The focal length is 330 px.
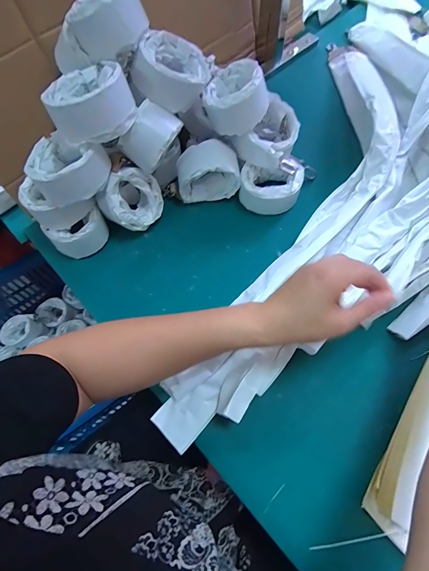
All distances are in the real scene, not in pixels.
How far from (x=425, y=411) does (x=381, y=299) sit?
0.187m

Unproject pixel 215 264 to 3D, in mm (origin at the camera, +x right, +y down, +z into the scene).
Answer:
(2, -34, 513)

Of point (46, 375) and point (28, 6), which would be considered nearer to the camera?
point (46, 375)

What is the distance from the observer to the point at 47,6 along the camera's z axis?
0.435 m

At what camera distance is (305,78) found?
2.278ft

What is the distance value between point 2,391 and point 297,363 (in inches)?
13.06

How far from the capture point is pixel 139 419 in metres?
0.523

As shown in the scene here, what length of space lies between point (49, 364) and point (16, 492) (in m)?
0.120

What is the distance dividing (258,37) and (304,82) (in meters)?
0.140

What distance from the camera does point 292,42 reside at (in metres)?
0.751

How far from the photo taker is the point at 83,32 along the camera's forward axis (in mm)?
389

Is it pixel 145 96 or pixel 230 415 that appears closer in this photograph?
pixel 230 415

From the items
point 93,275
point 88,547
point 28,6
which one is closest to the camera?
point 88,547

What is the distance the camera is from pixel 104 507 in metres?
0.230

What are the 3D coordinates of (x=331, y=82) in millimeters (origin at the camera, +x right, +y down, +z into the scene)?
(249, -433, 695)

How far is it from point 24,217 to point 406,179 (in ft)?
2.239

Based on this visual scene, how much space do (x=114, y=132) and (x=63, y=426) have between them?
12.98 inches

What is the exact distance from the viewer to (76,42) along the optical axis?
412mm

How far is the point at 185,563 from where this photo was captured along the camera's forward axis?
240 millimetres

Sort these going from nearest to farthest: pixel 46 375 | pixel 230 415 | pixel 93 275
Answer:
pixel 46 375 → pixel 230 415 → pixel 93 275

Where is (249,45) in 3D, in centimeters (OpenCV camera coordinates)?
(7.5, -50.8, 68.8)

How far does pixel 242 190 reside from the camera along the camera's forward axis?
1.767ft

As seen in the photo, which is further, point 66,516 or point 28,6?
point 28,6
